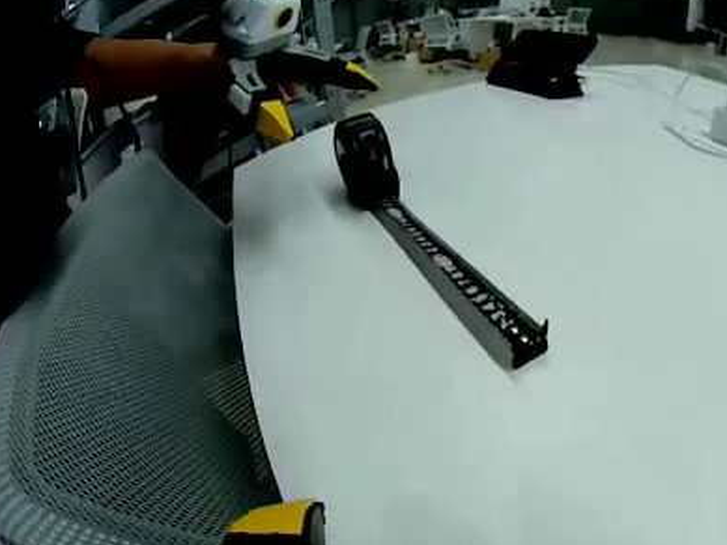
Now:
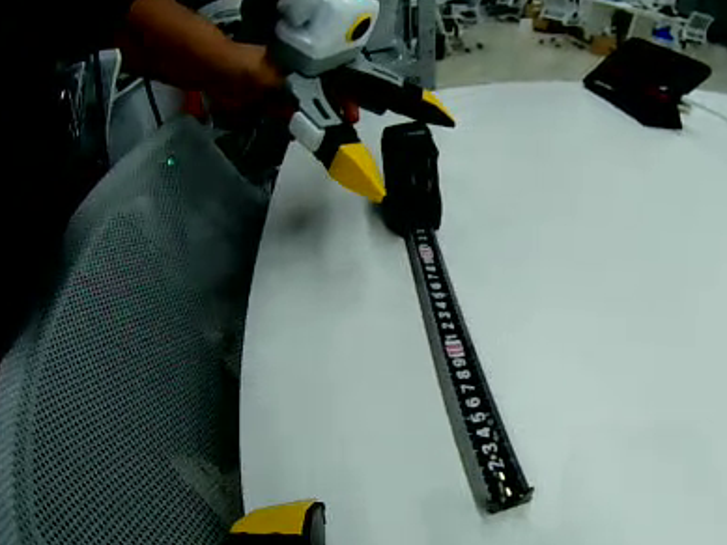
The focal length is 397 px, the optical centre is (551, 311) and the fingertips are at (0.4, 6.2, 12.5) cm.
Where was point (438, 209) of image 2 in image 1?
[396, 184]
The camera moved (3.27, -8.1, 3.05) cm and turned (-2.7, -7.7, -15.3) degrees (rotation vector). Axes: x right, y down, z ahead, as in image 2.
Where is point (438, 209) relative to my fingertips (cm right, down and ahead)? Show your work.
Match in image 1: (396, 184)
Lens distortion: too large to triangulate
Depth by eye ~ 31.8 cm
Right of the camera ~ -9.5 cm
Down from the camera ~ -8.6 cm
From the fingertips = (right, down, depth) - fingertips = (-9.5, -8.6, 31.8) - (0.4, 6.2, 12.5) = (-9.9, -14.8, 19.3) cm
Between the fingers? no
